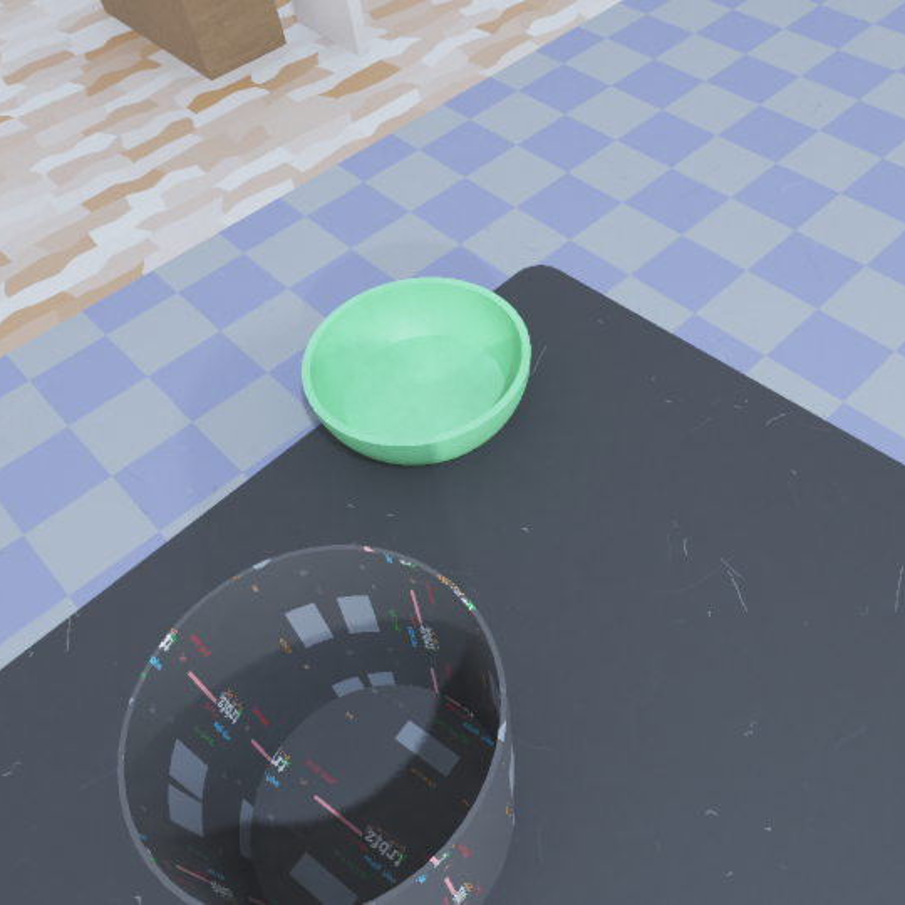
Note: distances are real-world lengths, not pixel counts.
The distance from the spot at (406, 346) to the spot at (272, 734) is 20.3 centimeters.
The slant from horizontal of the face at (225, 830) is 87 deg.
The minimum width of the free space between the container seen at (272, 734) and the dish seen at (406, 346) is 9.0 centimeters.
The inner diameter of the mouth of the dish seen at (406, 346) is 9.8 centimeters.
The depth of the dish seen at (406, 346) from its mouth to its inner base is 2.7 centimeters.
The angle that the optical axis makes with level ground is 52 deg.
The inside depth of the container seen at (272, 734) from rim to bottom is 9.5 centimeters.
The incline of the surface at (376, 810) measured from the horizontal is 0 deg.
